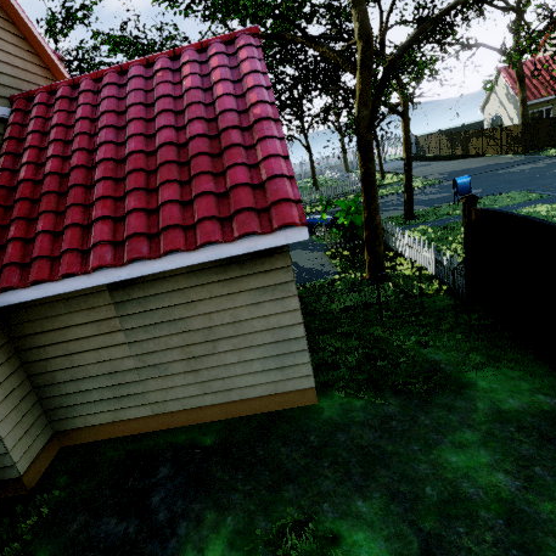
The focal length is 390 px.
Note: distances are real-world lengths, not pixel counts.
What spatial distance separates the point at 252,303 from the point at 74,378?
11.5 feet

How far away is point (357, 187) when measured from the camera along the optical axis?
106ft

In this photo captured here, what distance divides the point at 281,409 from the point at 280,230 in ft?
11.1

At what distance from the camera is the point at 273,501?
5127 mm

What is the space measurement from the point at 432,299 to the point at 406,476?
18.7ft

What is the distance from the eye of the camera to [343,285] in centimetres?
1177

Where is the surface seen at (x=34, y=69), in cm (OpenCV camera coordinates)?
(-589, -502, 902)

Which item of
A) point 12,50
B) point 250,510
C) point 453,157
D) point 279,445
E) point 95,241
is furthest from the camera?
point 453,157

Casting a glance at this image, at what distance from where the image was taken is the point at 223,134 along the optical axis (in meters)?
6.44

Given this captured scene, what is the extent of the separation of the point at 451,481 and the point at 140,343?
4.93 metres

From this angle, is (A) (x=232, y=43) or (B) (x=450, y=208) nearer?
(A) (x=232, y=43)

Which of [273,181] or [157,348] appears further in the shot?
[157,348]

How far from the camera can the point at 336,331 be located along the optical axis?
933 cm

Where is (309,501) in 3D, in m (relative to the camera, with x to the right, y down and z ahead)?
(0.40, 2.93, 5.05)

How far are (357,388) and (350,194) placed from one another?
26.2 metres

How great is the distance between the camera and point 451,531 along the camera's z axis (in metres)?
4.39

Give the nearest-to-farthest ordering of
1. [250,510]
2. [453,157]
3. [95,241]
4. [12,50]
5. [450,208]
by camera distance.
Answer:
[250,510] < [95,241] < [12,50] < [450,208] < [453,157]

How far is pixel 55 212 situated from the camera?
6111mm

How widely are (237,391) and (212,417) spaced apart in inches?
30.0

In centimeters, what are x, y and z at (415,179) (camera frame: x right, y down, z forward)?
(1049, -759, 3197)

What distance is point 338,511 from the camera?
15.9 ft

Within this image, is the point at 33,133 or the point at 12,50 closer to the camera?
the point at 33,133

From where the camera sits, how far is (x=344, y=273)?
13394mm
